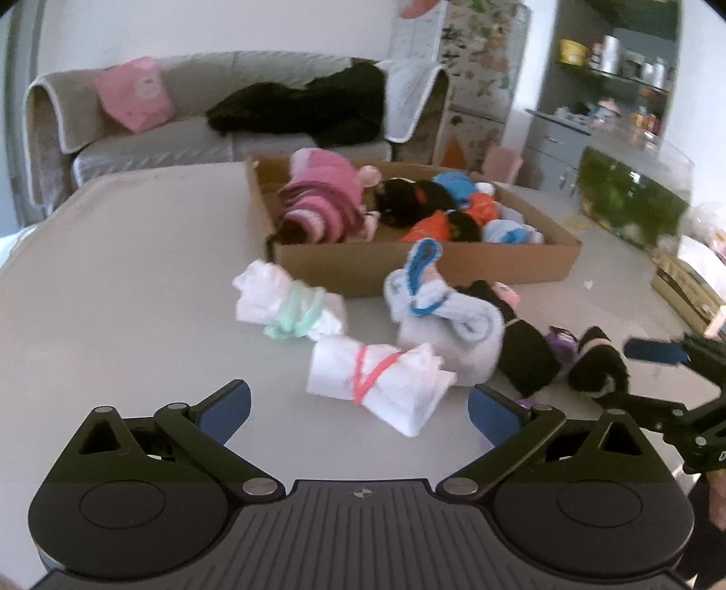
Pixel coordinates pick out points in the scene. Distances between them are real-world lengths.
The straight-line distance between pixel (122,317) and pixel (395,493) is 226 millimetres.
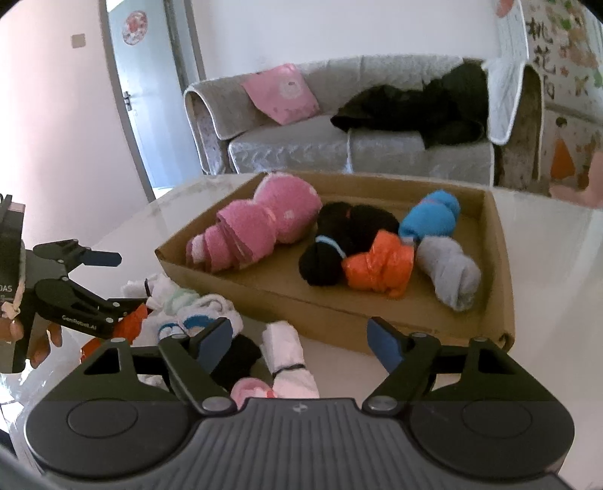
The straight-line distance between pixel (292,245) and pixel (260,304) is 113 millimetres.
